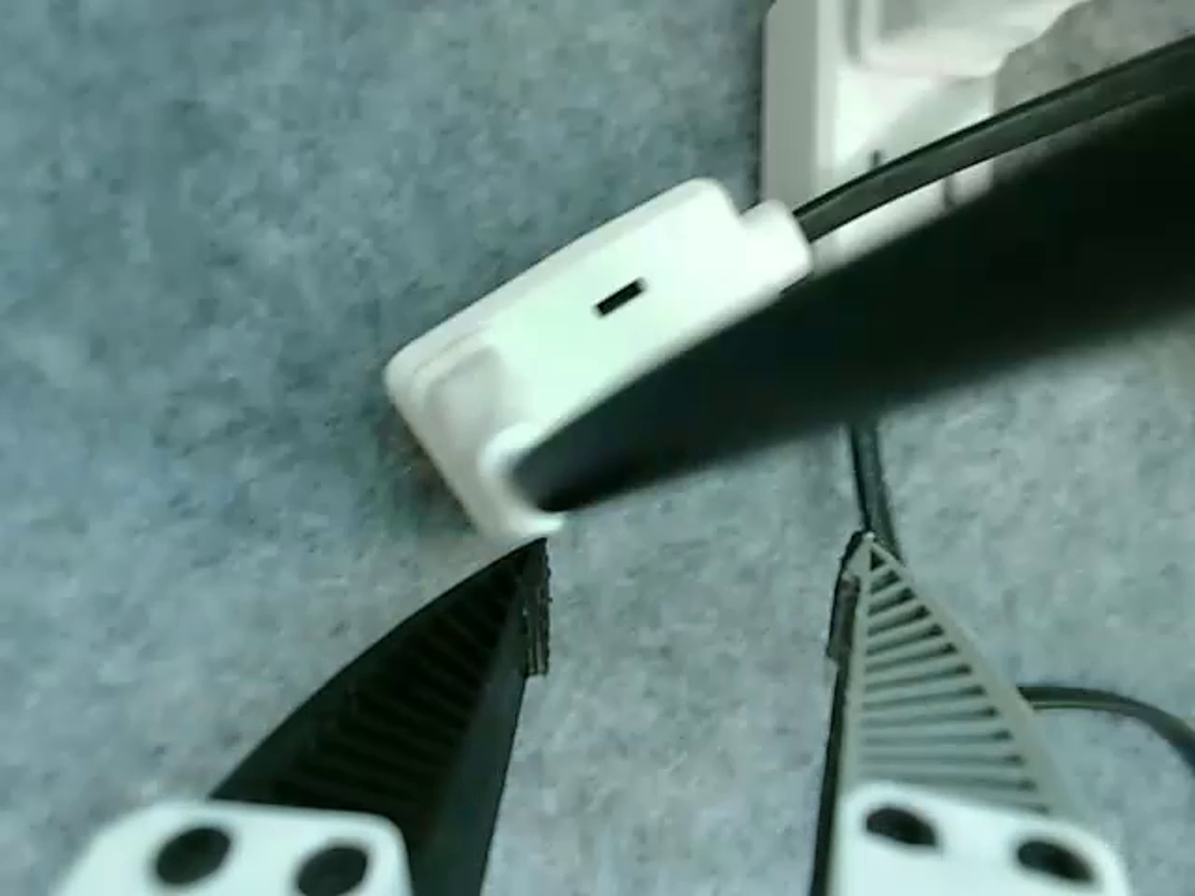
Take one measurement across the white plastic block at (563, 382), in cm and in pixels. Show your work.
True size ≈ 5.7 cm
Edge pixels: (438, 466), (796, 228)
Size in pixels = √((796 - 438)² + (466 - 228)²) = 430 px
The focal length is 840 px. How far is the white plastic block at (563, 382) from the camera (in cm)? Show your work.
Depth = focal length × true size / size in pixels = 840 × 5.7 / 430 = 11.1 cm
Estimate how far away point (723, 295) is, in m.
0.109
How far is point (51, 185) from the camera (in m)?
0.109
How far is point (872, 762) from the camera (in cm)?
8.3
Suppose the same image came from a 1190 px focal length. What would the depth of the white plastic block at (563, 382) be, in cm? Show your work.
Depth = focal length × true size / size in pixels = 1190 × 5.7 / 430 = 15.8 cm
